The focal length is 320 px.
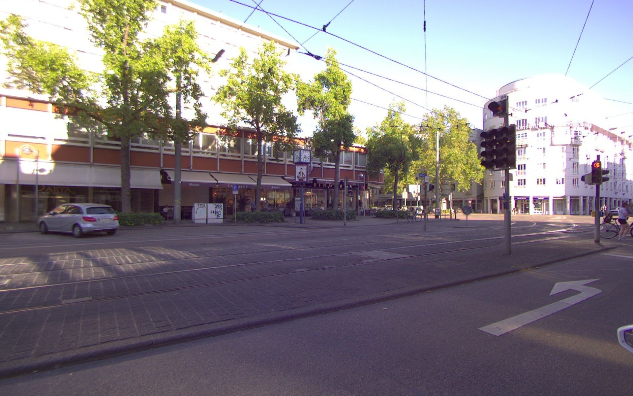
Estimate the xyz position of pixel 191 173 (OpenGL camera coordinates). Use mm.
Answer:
(-10288, 2082, -26186)

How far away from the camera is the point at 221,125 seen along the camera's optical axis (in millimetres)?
28345

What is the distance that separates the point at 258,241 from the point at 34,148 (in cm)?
1685

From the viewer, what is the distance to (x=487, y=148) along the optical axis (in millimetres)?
9206

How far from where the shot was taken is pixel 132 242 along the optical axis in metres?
12.4

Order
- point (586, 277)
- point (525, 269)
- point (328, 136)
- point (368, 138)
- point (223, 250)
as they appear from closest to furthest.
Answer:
point (586, 277), point (525, 269), point (223, 250), point (328, 136), point (368, 138)

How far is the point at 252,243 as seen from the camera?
11.2 metres

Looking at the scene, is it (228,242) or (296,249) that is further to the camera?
(228,242)

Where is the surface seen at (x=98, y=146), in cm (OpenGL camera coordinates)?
(-1571, 372, -2317)

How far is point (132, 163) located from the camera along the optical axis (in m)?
24.4

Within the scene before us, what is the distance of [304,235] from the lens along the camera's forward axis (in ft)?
45.3

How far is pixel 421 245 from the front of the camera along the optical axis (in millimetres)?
10672

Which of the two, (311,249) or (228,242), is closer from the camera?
(311,249)

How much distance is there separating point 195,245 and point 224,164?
19088 millimetres

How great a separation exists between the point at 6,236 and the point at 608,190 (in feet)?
319

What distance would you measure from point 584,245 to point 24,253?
1678 centimetres

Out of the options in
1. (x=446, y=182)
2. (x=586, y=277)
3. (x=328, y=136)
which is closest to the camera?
(x=586, y=277)

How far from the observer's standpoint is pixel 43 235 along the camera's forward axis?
603 inches

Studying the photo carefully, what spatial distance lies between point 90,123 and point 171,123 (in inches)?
235

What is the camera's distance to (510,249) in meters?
9.33

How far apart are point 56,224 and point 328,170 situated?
80.1ft

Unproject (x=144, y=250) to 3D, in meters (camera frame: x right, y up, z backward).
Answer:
(-5.08, -1.40, -9.47)

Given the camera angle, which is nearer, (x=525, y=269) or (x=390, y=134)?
(x=525, y=269)
